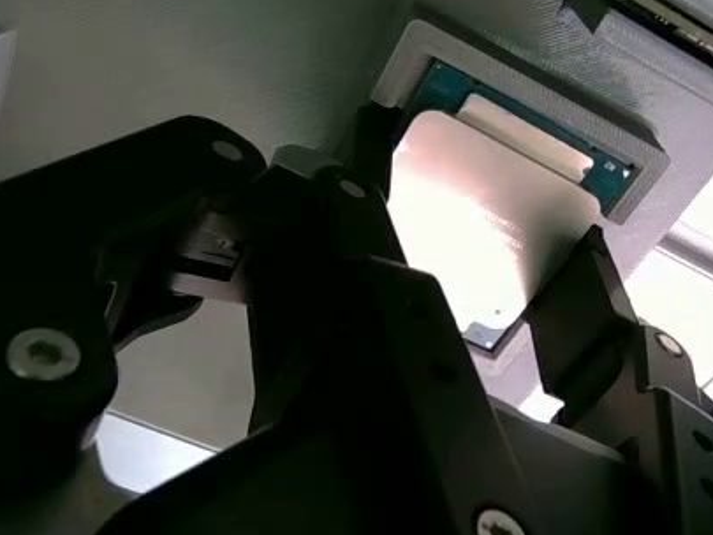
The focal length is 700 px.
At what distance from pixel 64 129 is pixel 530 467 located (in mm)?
120

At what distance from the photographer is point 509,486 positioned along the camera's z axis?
7.1 centimetres

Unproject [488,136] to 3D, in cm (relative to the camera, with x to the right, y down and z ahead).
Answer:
(2.6, -2.6, 13.5)

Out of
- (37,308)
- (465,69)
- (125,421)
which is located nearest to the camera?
(37,308)

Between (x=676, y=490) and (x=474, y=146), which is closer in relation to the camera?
(x=676, y=490)

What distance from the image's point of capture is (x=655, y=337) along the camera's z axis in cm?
12.2

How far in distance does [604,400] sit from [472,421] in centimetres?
5.2

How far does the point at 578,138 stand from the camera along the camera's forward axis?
0.137 meters

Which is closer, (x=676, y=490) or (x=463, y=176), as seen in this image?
(x=676, y=490)

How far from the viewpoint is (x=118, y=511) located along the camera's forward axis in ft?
0.214

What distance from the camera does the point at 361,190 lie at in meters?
0.120

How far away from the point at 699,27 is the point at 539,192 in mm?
45

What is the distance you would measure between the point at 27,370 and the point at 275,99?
0.090m

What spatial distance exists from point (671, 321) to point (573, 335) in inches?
2.04

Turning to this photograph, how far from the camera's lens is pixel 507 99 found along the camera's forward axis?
0.134 meters

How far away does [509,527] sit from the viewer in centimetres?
6.7

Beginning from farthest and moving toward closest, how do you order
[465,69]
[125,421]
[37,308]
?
[125,421], [465,69], [37,308]

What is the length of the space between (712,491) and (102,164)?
9.3cm

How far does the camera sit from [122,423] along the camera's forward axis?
0.202 meters

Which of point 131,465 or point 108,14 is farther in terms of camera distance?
point 131,465

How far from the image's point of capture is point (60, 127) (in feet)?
0.500

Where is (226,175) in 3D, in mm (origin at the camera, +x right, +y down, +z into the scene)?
(-20, -14, 109)

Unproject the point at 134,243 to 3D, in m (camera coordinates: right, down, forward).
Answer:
(-0.029, -0.003, 0.096)
